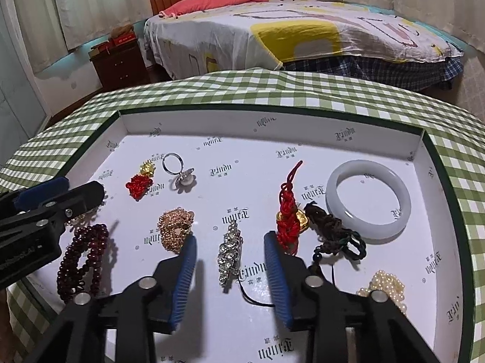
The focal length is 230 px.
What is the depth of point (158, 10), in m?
1.62
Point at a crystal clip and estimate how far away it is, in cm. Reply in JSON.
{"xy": [230, 252], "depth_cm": 13.0}
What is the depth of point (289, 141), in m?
0.20
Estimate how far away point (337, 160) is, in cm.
17.3
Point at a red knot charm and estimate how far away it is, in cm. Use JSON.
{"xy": [288, 212], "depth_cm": 13.1}
